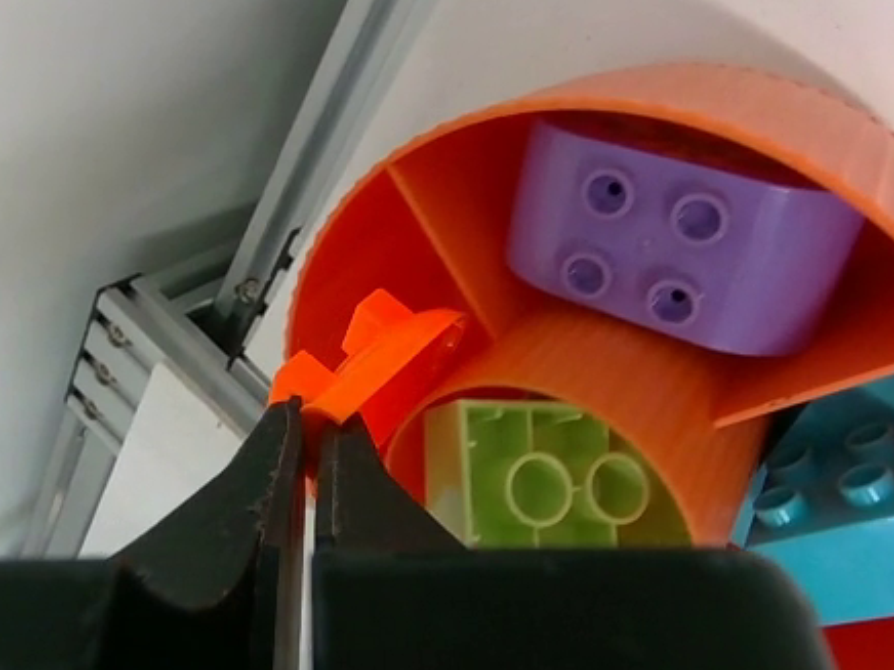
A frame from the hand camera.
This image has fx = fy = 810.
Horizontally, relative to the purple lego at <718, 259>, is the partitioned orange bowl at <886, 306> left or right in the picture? Right.
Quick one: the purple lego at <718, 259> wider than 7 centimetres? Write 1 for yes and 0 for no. 0
